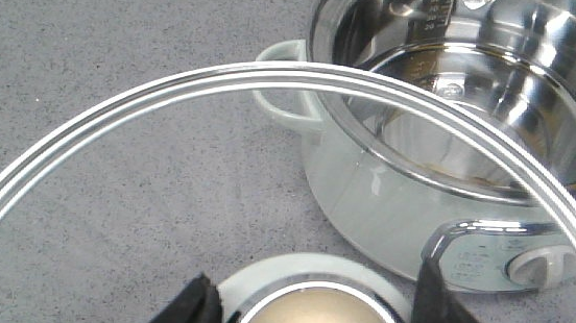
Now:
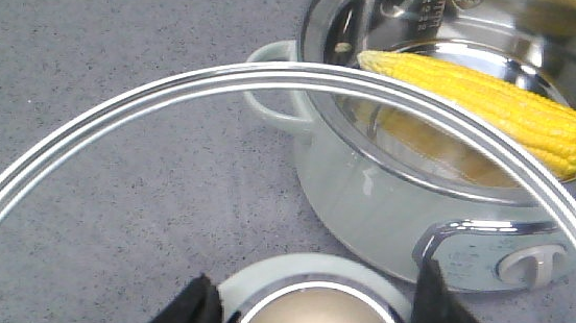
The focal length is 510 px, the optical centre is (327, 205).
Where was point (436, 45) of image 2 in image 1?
[445, 45]
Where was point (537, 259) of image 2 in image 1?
[548, 260]
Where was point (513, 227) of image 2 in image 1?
[523, 228]
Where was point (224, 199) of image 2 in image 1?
[232, 198]
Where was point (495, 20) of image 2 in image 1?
[503, 19]
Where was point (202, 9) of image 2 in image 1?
[210, 9]
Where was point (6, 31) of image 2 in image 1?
[14, 30]
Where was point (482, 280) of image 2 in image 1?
[492, 281]
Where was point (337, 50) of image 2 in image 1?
[346, 50]
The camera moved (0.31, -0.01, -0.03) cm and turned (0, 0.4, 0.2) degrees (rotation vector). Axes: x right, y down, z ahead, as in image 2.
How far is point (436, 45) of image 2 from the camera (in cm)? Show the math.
Match in image 1: (445, 45)
Lens distortion: small
Corrected for the turn = (445, 45) rotated by (0, -0.4, -0.2) degrees = (441, 45)
Disparity in x = 441 - 436 = 5 px, too small to triangulate
Depth by eye ≈ 44.0 cm
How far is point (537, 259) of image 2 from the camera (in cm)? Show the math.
Match in image 1: (548, 260)
Lens distortion: small
Corrected for the turn = (548, 260) rotated by (0, -0.4, -0.2) degrees = (544, 259)
Disparity in x = 544 - 537 = 7 px, too small to triangulate
Depth by eye ≈ 28.6 cm
